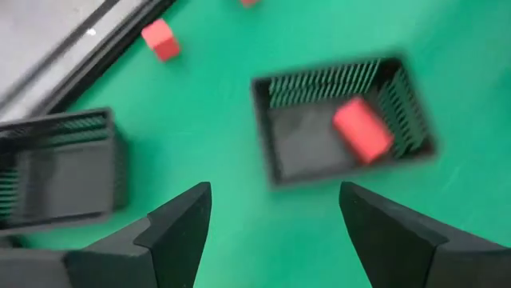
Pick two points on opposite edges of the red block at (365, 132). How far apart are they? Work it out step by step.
Physical size ~ 6.6 cm
Endpoints: (344, 105), (383, 154)
Apparent size = sqrt((383 - 344)**2 + (154 - 105)**2) = 63 px
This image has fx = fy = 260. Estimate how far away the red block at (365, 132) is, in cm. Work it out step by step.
Distance from the camera = focal length * physical size / apparent size = 260 * 6.6 / 63 = 27.2 cm
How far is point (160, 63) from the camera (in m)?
0.33
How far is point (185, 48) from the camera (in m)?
0.34
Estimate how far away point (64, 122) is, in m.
0.28
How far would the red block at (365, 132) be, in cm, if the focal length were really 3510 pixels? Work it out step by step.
Distance from the camera = focal length * physical size / apparent size = 3510 * 6.6 / 63 = 367.7 cm
